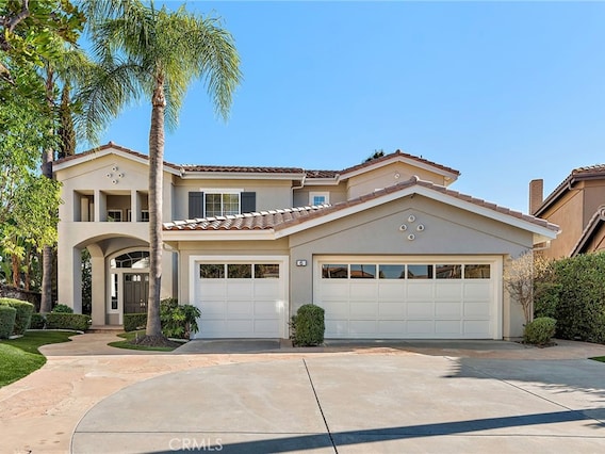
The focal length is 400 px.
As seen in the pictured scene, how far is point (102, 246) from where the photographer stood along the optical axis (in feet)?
63.6

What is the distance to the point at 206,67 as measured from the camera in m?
11.9

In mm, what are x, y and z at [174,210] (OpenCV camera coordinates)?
(-5859, -750, 18227)

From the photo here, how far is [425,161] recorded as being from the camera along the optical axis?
19291 mm

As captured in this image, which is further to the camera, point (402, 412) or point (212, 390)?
point (212, 390)

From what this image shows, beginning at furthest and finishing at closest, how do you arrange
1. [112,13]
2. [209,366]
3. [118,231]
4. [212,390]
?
[118,231] > [112,13] > [209,366] > [212,390]

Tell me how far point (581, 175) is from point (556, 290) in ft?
30.7

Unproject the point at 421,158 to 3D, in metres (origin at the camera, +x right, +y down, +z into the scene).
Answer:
(5.63, -3.26, 19.36)

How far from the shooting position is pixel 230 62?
12031mm

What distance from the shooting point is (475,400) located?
6.24 metres

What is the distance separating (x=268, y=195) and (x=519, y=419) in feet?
48.0

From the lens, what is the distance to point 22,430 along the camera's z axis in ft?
15.9

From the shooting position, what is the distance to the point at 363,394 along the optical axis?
6464 mm

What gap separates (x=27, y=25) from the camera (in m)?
4.07

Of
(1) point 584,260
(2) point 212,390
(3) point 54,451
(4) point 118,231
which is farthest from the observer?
(4) point 118,231

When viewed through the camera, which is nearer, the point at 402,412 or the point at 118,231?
the point at 402,412

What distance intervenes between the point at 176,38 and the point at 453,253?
10.1m

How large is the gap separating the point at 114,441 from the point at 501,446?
14.3ft

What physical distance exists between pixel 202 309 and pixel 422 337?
269 inches

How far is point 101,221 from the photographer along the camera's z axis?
17936 millimetres

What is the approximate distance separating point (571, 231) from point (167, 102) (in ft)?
64.6

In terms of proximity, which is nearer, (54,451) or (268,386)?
(54,451)

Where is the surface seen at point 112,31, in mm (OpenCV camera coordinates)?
(-5247, -5389, 10971)
